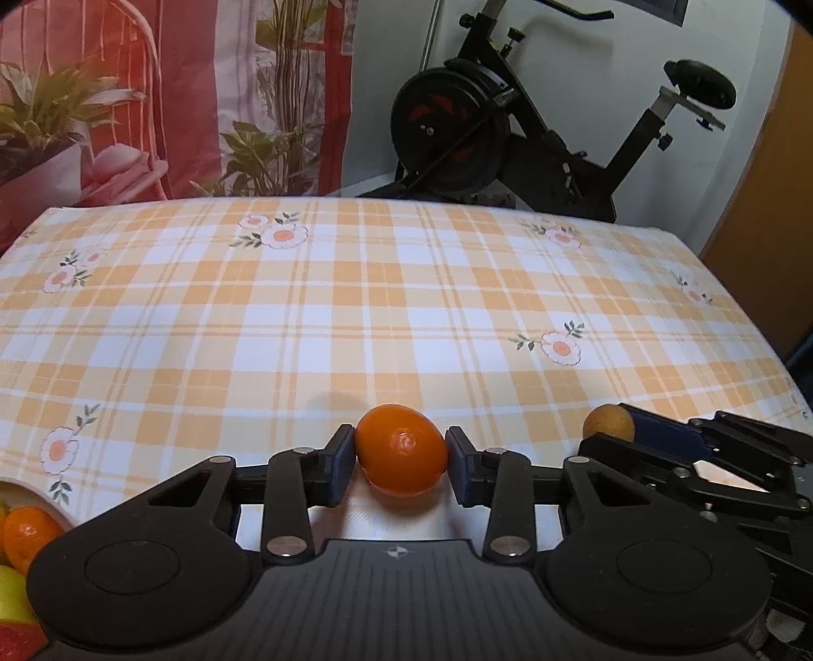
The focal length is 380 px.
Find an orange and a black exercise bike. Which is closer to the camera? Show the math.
Orange: pixel (402, 455), depth ≈ 13.5 cm
Black exercise bike: pixel (456, 143), depth ≈ 111.1 cm
Compare the depths: 13.5 < 111.1
Closer to the camera: orange
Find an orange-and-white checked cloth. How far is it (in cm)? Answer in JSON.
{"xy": [167, 336], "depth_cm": 20.6}
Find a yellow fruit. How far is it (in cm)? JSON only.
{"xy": [608, 418], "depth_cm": 15.3}
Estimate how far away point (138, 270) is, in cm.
24.3
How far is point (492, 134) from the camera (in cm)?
102.5
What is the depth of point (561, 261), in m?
0.32
